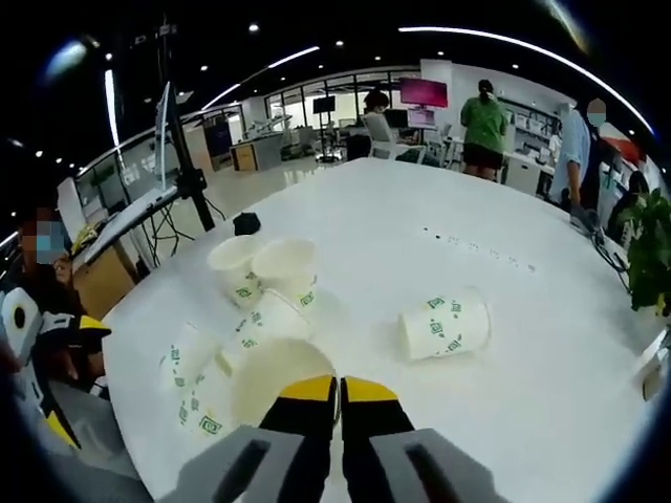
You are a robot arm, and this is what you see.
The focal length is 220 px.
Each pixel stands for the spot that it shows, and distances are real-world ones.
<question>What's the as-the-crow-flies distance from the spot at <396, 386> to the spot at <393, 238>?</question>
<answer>Best guess: 27.0 cm.</answer>
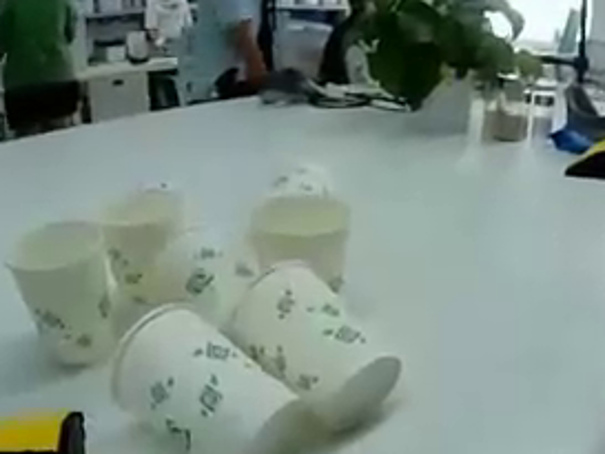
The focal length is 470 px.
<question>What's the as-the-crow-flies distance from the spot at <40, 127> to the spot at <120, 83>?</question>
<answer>Best guess: 69.0 cm.</answer>
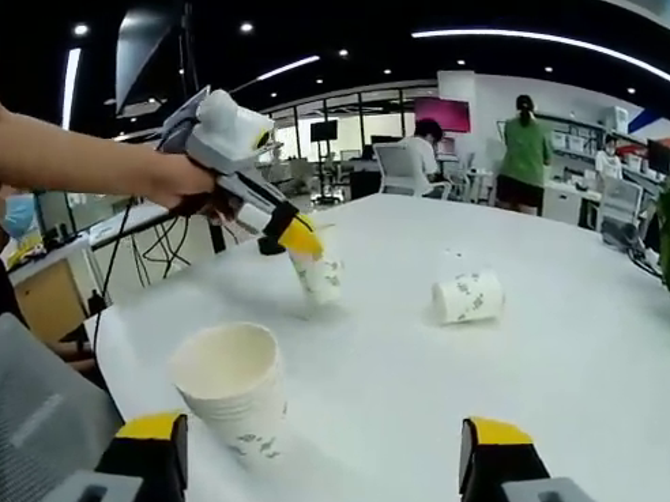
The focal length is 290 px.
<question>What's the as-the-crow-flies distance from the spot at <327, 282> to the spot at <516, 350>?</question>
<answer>Best guess: 24.8 cm.</answer>
